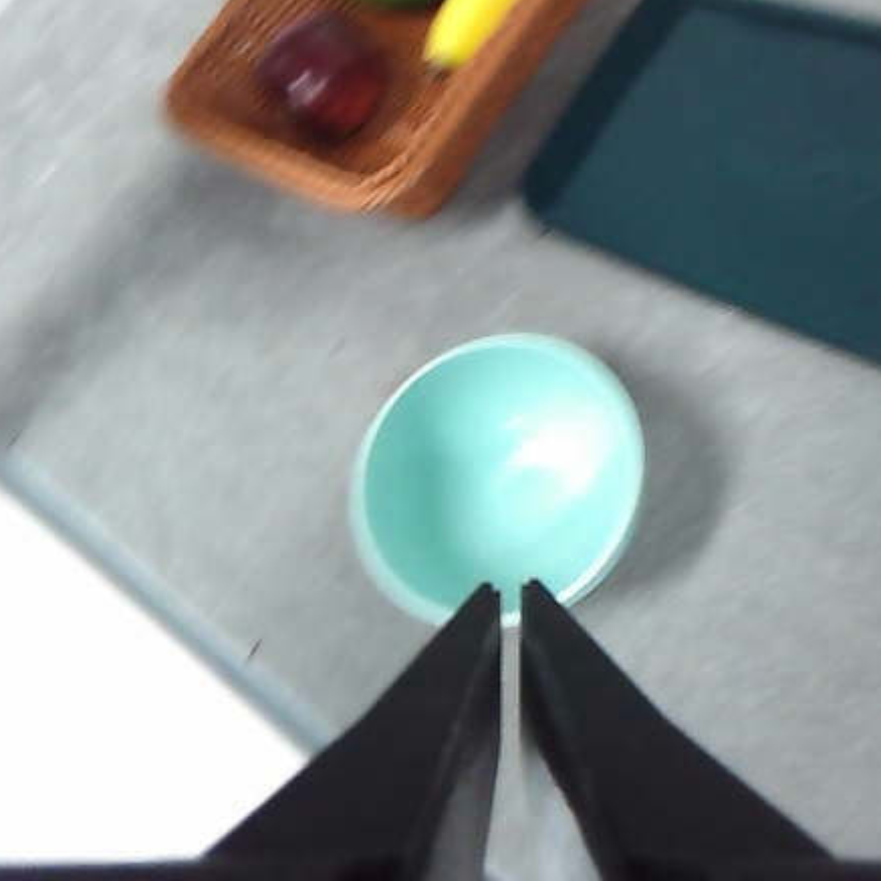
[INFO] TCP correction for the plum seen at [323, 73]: Left: 9.8 centimeters, up: 5.6 centimeters
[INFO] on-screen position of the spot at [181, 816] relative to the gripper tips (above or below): Below
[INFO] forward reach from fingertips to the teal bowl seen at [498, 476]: 26.5 centimeters
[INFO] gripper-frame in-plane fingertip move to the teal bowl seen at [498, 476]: Left: 0.4 centimeters, down: 11.1 centimeters
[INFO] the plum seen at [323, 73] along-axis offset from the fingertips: 41.6 centimeters
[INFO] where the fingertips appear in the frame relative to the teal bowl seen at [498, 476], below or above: Below
